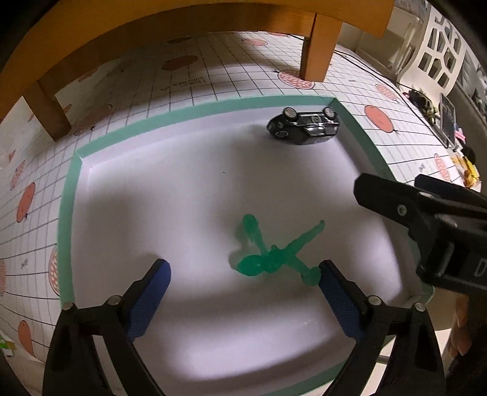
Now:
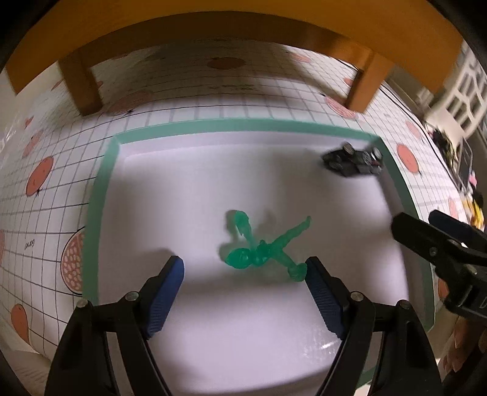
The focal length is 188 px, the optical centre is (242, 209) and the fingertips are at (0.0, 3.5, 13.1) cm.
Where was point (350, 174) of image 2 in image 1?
[302, 140]
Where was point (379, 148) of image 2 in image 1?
[333, 108]
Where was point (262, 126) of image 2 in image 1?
[208, 111]
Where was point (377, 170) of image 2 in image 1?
[332, 130]
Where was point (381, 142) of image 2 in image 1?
[338, 102]
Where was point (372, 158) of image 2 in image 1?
[324, 119]
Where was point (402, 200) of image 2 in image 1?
[372, 159]
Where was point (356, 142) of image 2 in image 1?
[307, 107]
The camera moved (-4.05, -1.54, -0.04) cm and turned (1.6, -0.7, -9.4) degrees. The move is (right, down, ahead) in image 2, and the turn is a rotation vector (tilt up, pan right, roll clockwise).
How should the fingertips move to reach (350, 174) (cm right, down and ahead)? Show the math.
Same point in image 1: (302, 140)
Lens distortion: too large to triangulate
Estimated depth ≈ 16.3 cm
Right of the camera ≈ 10.7 cm
Down from the camera ≈ -3.6 cm
From the fingertips = (right, down, depth) - fingertips = (10.7, -3.6, 16.3) - (0.0, 3.5, 13.1) = (10.7, -7.1, 3.2) cm
If I closed now, would that point be between the fingertips? no
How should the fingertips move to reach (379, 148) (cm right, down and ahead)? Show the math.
Same point in image 1: (333, 108)
Lens distortion: too large to triangulate
Estimated depth ≈ 17.6 cm
Right of the camera ≈ 16.8 cm
Down from the camera ≈ -7.5 cm
From the fingertips = (right, down, depth) - fingertips = (16.8, -7.5, 17.6) - (0.0, 3.5, 13.1) = (16.8, -11.0, 4.5) cm
If I closed now, would that point be between the fingertips? no
